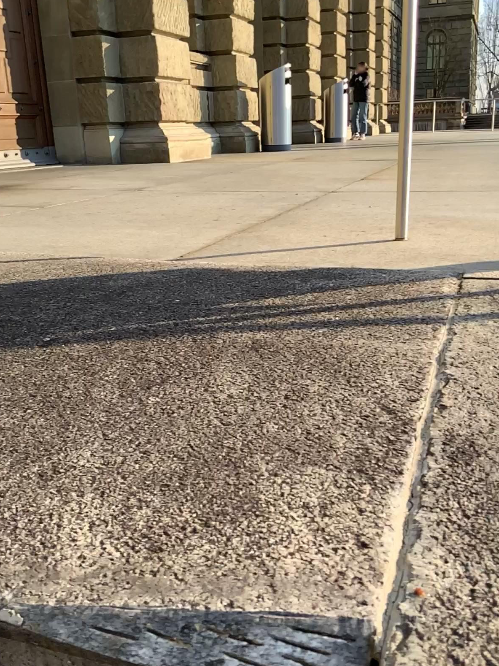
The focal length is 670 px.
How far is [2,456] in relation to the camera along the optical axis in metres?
0.83

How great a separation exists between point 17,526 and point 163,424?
241 mm

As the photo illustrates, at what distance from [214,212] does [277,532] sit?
9.49 feet

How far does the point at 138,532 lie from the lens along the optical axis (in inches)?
26.2

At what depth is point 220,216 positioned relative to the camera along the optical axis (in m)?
3.28

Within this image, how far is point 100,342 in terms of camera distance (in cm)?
121

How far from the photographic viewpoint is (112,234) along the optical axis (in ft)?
8.72

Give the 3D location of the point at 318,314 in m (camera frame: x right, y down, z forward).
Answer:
(0.14, -0.04, 1.34)

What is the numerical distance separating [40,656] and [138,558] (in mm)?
234

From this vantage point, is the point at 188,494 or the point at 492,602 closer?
the point at 492,602

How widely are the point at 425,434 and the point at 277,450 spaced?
186 millimetres

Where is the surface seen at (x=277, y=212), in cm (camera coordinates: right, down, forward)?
(14, -60, 335)

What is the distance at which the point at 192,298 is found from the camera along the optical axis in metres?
1.50

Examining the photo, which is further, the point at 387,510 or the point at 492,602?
the point at 387,510

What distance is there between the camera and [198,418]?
893 millimetres

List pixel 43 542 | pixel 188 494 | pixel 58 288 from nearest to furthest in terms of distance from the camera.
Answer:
pixel 43 542 < pixel 188 494 < pixel 58 288

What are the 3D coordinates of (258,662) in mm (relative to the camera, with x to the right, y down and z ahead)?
(7, 258, 528)

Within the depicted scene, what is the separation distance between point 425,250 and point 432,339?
100cm

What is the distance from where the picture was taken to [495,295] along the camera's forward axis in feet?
4.80

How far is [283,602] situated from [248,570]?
0.17 feet

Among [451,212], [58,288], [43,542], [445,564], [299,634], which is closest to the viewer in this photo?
[299,634]

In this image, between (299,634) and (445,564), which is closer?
(299,634)

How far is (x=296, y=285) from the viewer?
63.3 inches
